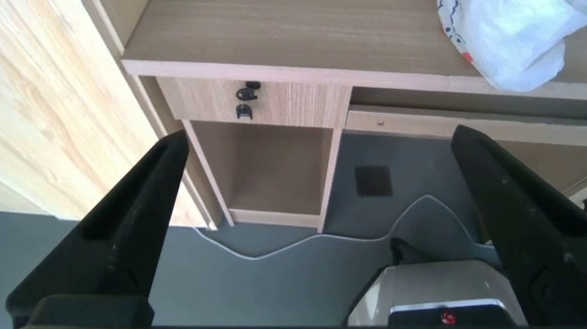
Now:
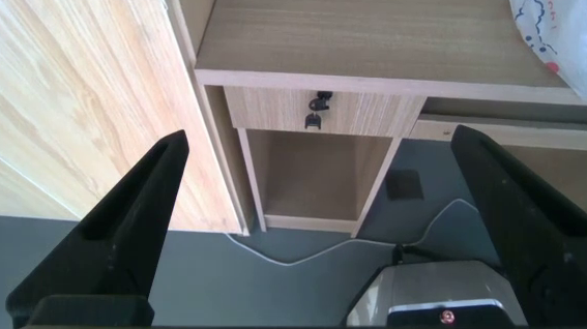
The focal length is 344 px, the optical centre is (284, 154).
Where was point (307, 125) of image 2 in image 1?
[240, 115]
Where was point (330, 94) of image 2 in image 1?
[258, 84]
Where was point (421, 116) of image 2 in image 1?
[352, 106]
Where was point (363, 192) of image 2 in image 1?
[322, 186]
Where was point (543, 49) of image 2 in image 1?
[458, 39]
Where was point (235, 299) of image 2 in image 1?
[199, 292]
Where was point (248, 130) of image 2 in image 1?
[192, 122]
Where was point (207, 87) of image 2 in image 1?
[142, 78]
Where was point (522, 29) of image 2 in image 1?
[442, 20]
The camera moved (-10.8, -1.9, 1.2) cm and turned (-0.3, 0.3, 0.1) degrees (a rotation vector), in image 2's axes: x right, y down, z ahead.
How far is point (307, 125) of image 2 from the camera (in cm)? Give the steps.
Same point in image 1: (240, 115)
Lens distortion: small
Without the rotation = (240, 115) rotated by (0.3, -0.3, -0.1) degrees = (238, 113)
Shift in x = 238 − 307 = -69 px
Pixels from centre = 238 − 284 = -46 px
Depth = (focal length × move right − pixels from centre × move ahead) ÷ shift = (344 × (-10.8) − (-46) × 1.2) ÷ (-69) = (-3715.2 − (-55.2)) ÷ (-69) = -3660 ÷ (-69) = 53.0 cm
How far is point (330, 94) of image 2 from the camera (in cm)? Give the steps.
Same point in image 1: (258, 84)
Lens distortion: small
Without the rotation = (258, 84) rotated by (0.3, -0.3, -0.1) degrees = (256, 82)
Shift in x = 256 − 330 = -74 px
Pixels from centre = 256 − 284 = -28 px
Depth = (focal length × move right − pixels from centre × move ahead) ÷ shift = (344 × (-10.8) − (-28) × 1.2) ÷ (-74) = (-3715.2 − (-33.6)) ÷ (-74) = -3681.6 ÷ (-74) = 49.8 cm
